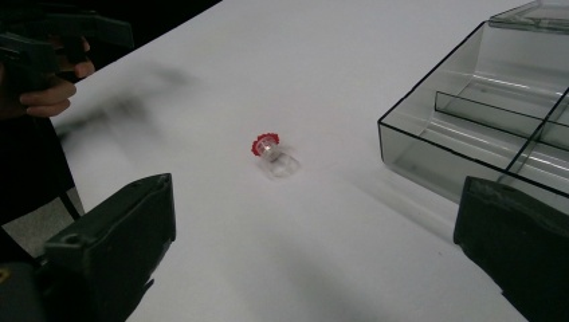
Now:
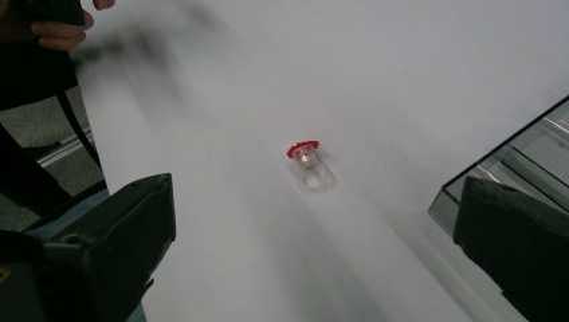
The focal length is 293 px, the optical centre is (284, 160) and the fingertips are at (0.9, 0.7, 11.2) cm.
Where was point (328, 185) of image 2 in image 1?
[293, 169]
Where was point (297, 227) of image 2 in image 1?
[270, 209]
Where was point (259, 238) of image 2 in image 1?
[236, 228]
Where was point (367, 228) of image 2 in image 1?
[334, 194]
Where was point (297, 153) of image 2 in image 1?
[259, 146]
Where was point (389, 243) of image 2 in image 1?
[357, 200]
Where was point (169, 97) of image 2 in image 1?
[148, 138]
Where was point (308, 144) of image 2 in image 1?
[267, 136]
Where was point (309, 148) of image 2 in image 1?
[269, 139]
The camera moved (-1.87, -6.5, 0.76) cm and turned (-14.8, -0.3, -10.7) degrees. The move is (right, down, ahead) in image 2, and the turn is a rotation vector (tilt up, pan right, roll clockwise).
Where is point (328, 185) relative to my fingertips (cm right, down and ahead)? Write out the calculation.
Same point in image 1: (293, 169)
Lens distortion: small
Without the rotation = (293, 169) rotated by (14.8, 0.3, 10.7) degrees = (300, 94)
Disparity in y = 94 − 185 = -91 px
Pixels from centre = 94 − 160 = -66 px
Depth = (focal length × move down − pixels from centre × move ahead) ÷ disparity = (293 × (-6.5) − (-66) × 0.76) ÷ (-91) = (-1904.5 − (-50.16)) ÷ (-91) = -1854.34 ÷ (-91) = 20.4 cm
Right of the camera = (x − centre x) × depth ÷ focal length = (328 − 284) × 20.4 ÷ 293 = 3.1 cm
Down from the camera = (y − centre y) × depth ÷ focal length = (185 − 160) × 20.4 ÷ 293 = 1.7 cm
From the fingertips = (right, down, depth) − fingertips = (3.1, 1.7, 20.4) − (0.9, 0.7, 11.2) = (2.2, 1.0, 9.2) cm
Would the fingertips close on that exact spot? no
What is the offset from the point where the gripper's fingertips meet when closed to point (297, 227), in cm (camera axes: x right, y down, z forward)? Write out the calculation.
Same point in image 1: (270, 209)
Lens distortion: small
Without the rotation = (270, 209) rotated by (14.8, 0.3, 10.7) degrees = (270, 130)
Disparity in y = 130 − 227 = -97 px
Pixels from centre = 130 − 160 = -30 px
Depth = (focal length × move down − pixels from centre × move ahead) ÷ disparity = (293 × (-6.5) − (-30) × 0.76) ÷ (-97) = (-1904.5 − (-22.8)) ÷ (-97) = -1881.7 ÷ (-97) = 19.4 cm
Right of the camera = (x − centre x) × depth ÷ focal length = (297 − 284) × 19.4 ÷ 293 = 0.9 cm
Down from the camera = (y − centre y) × depth ÷ focal length = (227 − 160) × 19.4 ÷ 293 = 4.4 cm
From the fingertips = (right, down, depth) − fingertips = (0.9, 4.4, 19.4) − (0.9, 0.7, 11.2) = (0.0, 3.7, 8.2) cm
Would the fingertips close on that exact spot? no
